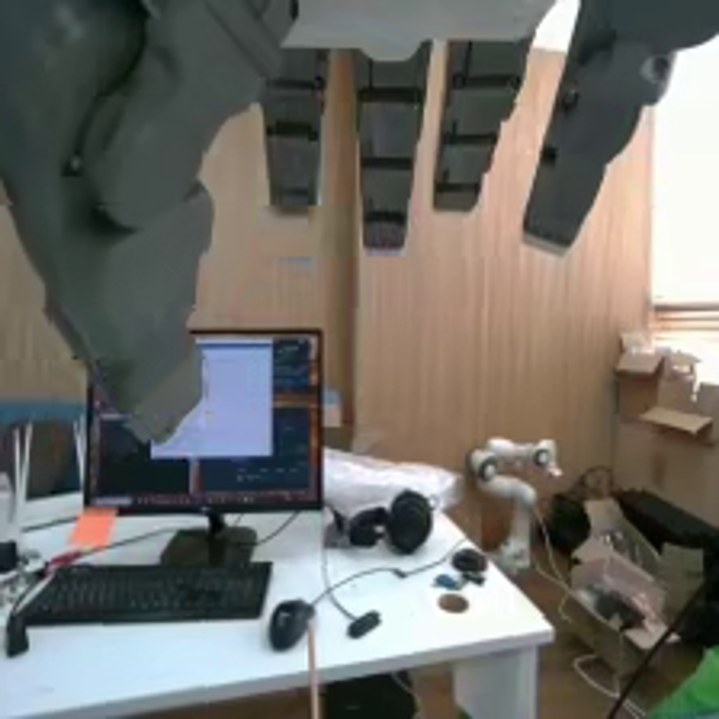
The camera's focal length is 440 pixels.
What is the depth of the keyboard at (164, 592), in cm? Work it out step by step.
Real size ≈ 43.2 cm
Edge pixels: (36, 595), (264, 591)
Size in pixels = √((264 − 36)² + (595 − 591)²) = 228 px
Distance from the camera = focal length × real size / size in pixels = 440 × 43.2 / 228 = 83.4 cm
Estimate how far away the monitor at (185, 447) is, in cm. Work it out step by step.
Real size ≈ 52.2 cm
Edge pixels: (88, 447), (319, 447)
Size in pixels = 319 − 88 = 231 px
Distance from the camera = focal length × real size / size in pixels = 440 × 52.2 / 231 = 99.4 cm
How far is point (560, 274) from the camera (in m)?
2.916
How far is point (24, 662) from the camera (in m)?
0.696
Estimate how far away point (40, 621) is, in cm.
77.6
